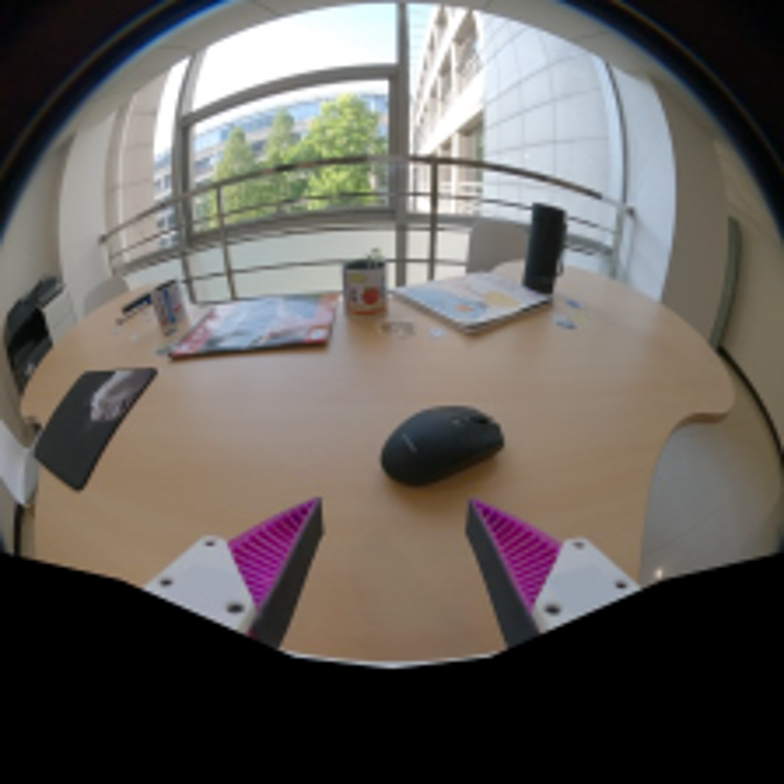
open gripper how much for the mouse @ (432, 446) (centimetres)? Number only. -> 5.8
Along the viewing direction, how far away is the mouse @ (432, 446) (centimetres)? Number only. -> 23.2
